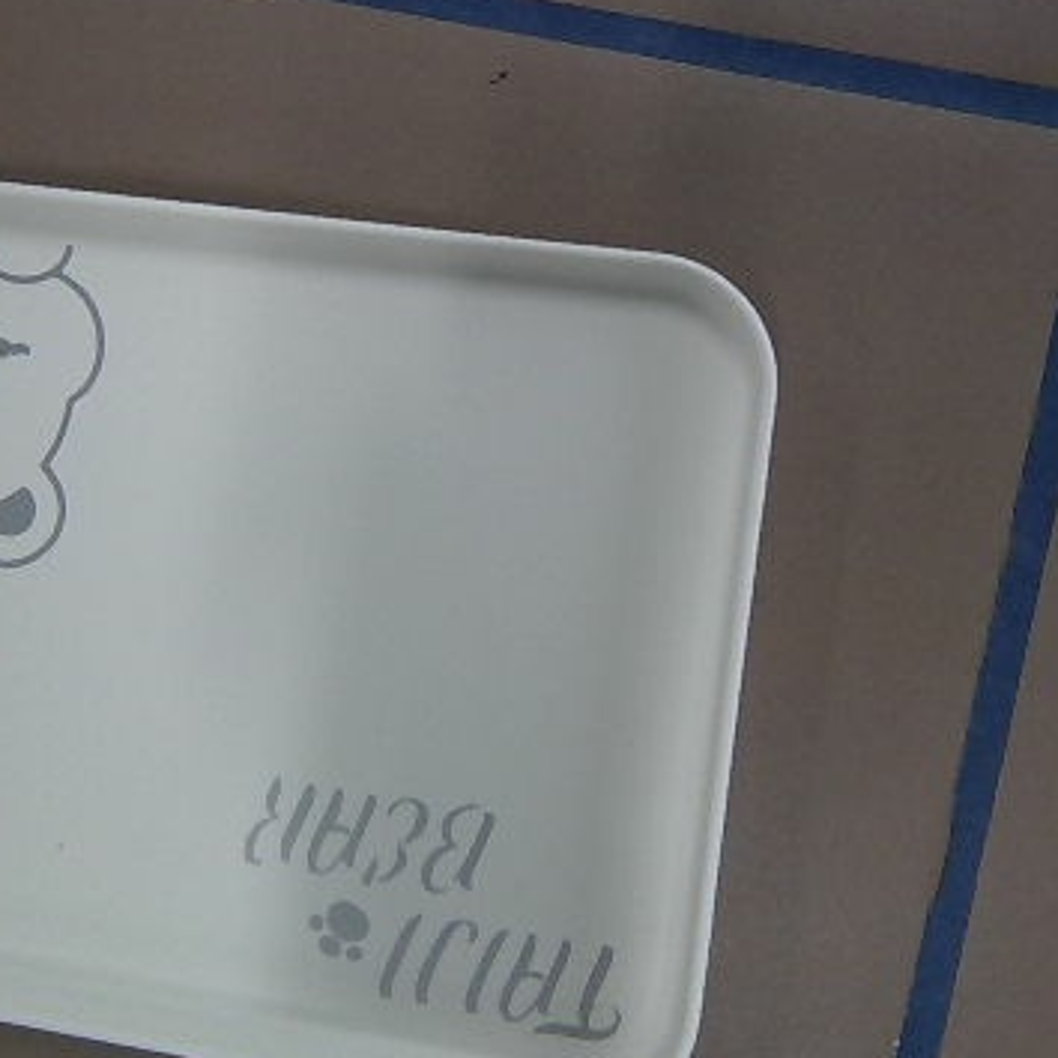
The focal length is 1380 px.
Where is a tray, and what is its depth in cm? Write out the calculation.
Position in the image: (183, 623)
Edge pixels: (129, 1045), (231, 211)
Apparent span = sqrt((231 - 129)^2 + (1045 - 211)^2) = 840 px
Actual span: about 22.3 cm
Distance = focal length * actual span / apparent span = 1380 * 22.3 / 840 = 36.6 cm
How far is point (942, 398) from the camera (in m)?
0.355
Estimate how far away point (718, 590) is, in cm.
35.7
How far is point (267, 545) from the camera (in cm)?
37.3
